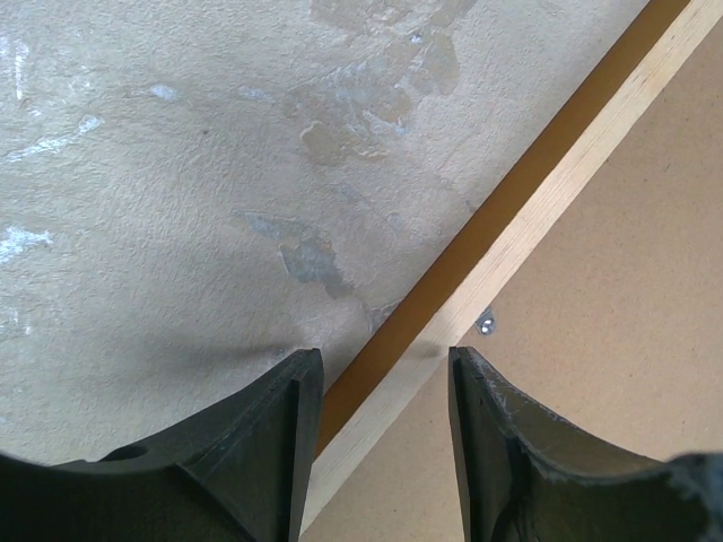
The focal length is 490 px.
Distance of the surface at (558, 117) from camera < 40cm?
Yes.
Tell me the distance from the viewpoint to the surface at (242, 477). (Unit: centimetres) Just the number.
7.9
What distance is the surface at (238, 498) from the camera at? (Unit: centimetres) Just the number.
7.8
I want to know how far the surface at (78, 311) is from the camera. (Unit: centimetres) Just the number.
13.7
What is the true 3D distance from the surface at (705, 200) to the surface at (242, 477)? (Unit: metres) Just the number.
0.211
